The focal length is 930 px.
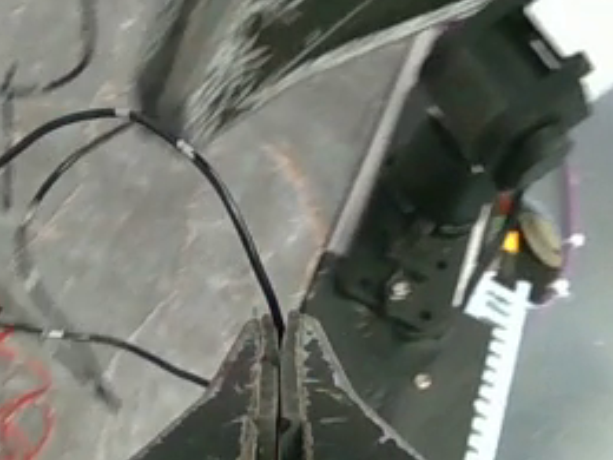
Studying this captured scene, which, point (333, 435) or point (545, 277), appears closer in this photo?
point (333, 435)

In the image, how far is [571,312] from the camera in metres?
0.587

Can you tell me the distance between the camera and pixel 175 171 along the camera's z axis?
20.80 inches

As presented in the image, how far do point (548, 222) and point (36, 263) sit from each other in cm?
33.5

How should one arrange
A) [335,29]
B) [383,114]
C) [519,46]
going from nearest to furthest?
[335,29]
[519,46]
[383,114]

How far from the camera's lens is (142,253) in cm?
49.0

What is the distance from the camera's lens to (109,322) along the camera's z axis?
1.511 feet

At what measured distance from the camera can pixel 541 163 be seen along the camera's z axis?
48.7 cm

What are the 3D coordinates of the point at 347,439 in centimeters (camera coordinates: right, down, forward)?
(0.4, 2.1, 9.4)

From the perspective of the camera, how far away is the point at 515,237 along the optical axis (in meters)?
0.606

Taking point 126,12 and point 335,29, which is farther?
point 126,12

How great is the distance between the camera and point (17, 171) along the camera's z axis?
48.7 cm

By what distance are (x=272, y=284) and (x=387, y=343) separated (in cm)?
7.2

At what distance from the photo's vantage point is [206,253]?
50.6 cm

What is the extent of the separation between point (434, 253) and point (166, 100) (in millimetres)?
424

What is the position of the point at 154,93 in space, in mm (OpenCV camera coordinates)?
(-24, -22, 145)

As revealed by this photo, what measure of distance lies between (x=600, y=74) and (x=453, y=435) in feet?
0.667
